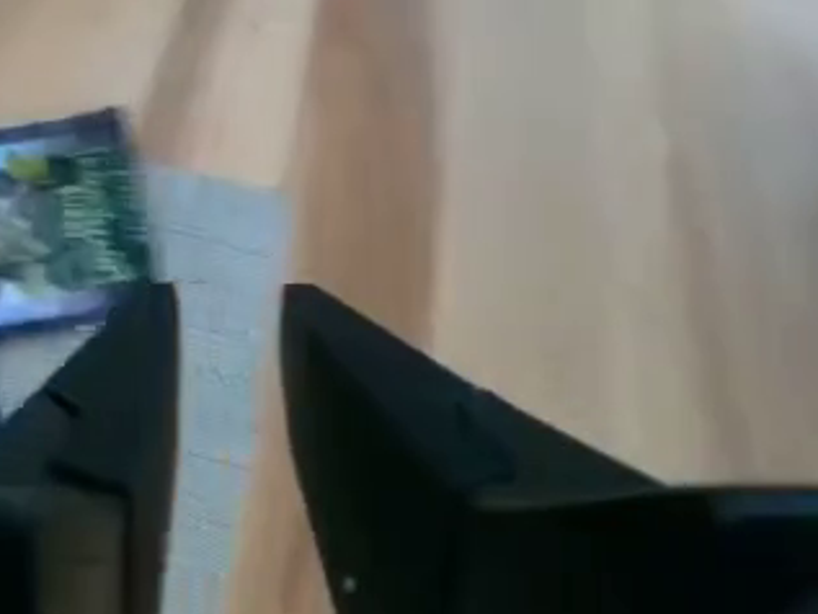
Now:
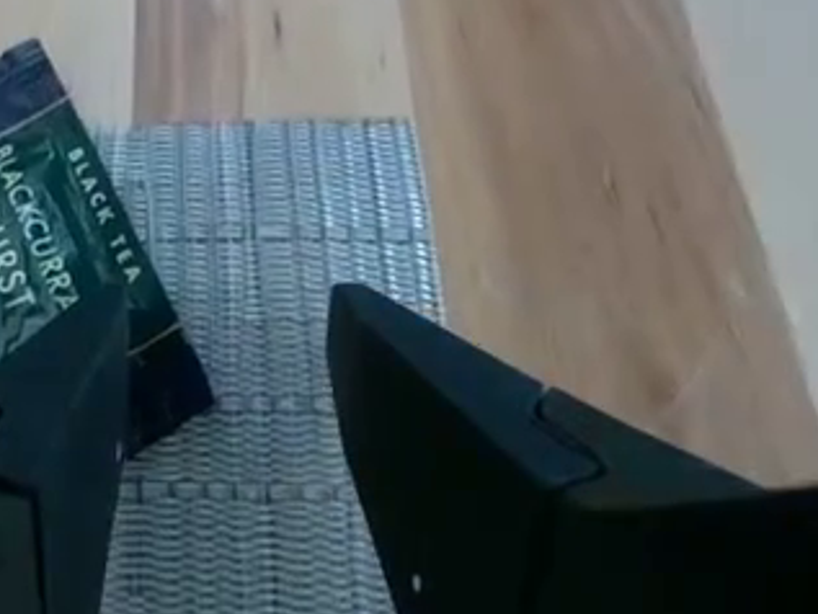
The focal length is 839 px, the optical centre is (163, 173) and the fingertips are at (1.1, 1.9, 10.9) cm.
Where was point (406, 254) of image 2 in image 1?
[266, 262]
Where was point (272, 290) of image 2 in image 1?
[198, 263]
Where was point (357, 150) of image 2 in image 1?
[256, 205]
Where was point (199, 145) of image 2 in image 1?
[181, 182]
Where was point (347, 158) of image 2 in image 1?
[250, 208]
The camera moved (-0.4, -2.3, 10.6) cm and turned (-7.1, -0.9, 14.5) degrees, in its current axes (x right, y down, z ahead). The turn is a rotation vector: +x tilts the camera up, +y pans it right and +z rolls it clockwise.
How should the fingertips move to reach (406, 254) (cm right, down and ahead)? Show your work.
In image 1: (266, 262)
Lens distortion: small
Corrected for the turn = (266, 262) rotated by (7.1, 0.9, -14.5) degrees = (285, 129)
Parallax in y = 129 - 254 = -125 px
Pixels from centre = 129 - 173 = -44 px
Depth = (focal length * move down - pixels from centre * move ahead) / parallax = (839 * (-2.3) - (-44) * 10.6) / (-125) = (-1929.7 - (-466.4)) / (-125) = -1463.3 / (-125) = 11.7 cm
Right of the camera = (x - centre x) * depth / focal length = (406 - 163) * 11.7 / 839 = 3.4 cm
Down from the camera = (y - centre y) * depth / focal length = (254 - 173) * 11.7 / 839 = 1.1 cm
From the fingertips = (right, down, depth) - fingertips = (3.4, 1.1, 11.7) - (1.1, 1.9, 10.9) = (2.3, -0.8, 0.8) cm
Between the fingers? maybe
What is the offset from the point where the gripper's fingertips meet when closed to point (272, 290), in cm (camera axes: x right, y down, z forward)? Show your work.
In image 1: (198, 263)
Lens distortion: small
Corrected for the turn = (198, 263) rotated by (7.1, 0.9, -14.5) degrees = (219, 147)
Parallax in y = 147 - 290 = -143 px
Pixels from centre = 147 - 173 = -26 px
Depth = (focal length * move down - pixels from centre * move ahead) / parallax = (839 * (-2.3) - (-26) * 10.6) / (-143) = (-1929.7 - (-275.6)) / (-143) = -1654.1 / (-143) = 11.6 cm
Right of the camera = (x - centre x) * depth / focal length = (272 - 163) * 11.6 / 839 = 1.5 cm
Down from the camera = (y - centre y) * depth / focal length = (290 - 173) * 11.6 / 839 = 1.6 cm
From the fingertips = (right, down, depth) - fingertips = (1.5, 1.6, 11.6) - (1.1, 1.9, 10.9) = (0.4, -0.3, 0.7) cm
Between the fingers? maybe
